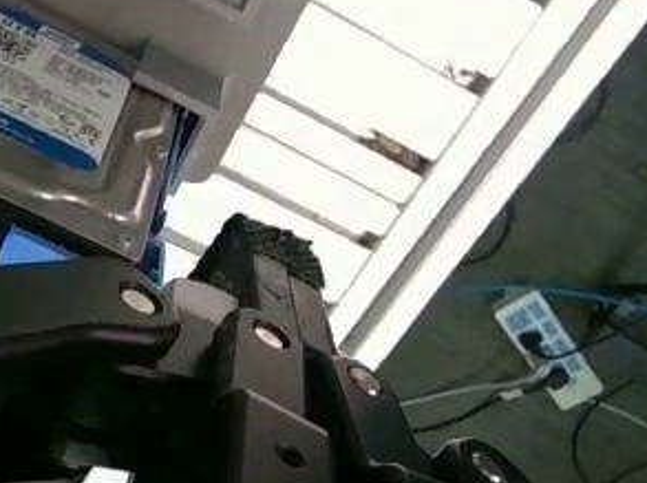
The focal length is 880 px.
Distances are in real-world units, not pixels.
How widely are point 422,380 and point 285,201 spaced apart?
1136mm

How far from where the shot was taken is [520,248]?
53.75 inches

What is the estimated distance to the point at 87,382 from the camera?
0.334 feet

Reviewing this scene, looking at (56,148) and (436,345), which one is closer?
(56,148)

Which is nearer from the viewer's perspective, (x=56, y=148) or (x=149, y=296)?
(x=149, y=296)

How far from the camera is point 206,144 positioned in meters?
0.36

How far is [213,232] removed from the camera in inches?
15.33

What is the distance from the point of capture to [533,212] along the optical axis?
1339 millimetres

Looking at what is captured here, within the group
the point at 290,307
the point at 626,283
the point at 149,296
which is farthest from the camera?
the point at 626,283

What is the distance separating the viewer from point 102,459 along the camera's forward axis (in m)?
0.10

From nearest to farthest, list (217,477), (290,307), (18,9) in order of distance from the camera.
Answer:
1. (217,477)
2. (290,307)
3. (18,9)

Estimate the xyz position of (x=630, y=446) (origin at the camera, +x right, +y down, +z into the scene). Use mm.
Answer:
(519, 353, 1546)

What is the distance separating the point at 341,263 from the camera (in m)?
0.40

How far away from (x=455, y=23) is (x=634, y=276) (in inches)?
44.39

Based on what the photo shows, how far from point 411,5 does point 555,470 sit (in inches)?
53.74

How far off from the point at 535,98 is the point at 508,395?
117.3 cm

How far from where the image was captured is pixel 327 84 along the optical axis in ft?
1.19

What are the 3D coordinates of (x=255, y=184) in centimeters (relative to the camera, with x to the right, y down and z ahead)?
(-3.0, -2.4, 38.0)

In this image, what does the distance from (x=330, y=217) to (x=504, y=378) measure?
1156mm

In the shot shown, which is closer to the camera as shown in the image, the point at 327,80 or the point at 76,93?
the point at 76,93

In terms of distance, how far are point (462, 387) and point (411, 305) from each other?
3.660 feet

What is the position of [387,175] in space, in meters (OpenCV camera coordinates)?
(0.026, -0.027, 0.383)

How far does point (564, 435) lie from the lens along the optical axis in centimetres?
153.4
